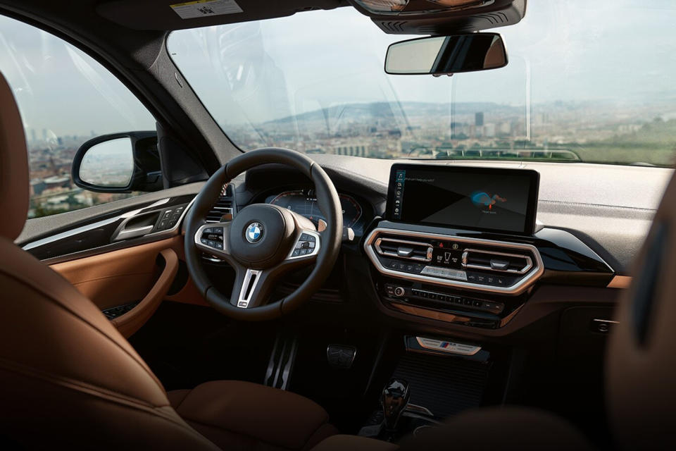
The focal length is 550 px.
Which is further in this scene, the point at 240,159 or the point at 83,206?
the point at 83,206

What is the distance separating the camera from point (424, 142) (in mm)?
3148

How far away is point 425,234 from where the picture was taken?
7.76 feet

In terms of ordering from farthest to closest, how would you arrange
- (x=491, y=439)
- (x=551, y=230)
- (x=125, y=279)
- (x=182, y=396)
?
(x=125, y=279) → (x=551, y=230) → (x=182, y=396) → (x=491, y=439)

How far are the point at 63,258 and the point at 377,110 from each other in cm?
190

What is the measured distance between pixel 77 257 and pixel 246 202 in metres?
0.85

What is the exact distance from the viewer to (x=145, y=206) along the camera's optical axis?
9.42ft

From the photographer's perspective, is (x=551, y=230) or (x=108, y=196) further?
(x=108, y=196)

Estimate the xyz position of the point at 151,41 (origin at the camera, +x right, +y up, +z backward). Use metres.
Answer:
(-0.97, 0.96, -2.86)

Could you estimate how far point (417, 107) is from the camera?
318 centimetres

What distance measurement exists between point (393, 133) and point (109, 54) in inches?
62.4

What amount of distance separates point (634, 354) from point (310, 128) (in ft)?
9.82

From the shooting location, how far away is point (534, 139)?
2760 millimetres

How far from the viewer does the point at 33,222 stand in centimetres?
251

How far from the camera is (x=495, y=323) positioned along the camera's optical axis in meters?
2.32

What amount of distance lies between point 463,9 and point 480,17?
0.38 ft

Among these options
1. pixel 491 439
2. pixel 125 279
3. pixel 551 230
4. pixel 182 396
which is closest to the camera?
pixel 491 439

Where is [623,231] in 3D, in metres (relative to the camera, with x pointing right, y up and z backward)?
(1.12, -0.02, -2.16)

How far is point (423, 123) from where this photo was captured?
3.15m

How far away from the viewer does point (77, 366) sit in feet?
2.44

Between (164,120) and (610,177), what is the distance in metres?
2.34

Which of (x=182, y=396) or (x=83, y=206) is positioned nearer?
(x=182, y=396)

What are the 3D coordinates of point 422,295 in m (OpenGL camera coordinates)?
(0.37, -0.31, -2.43)
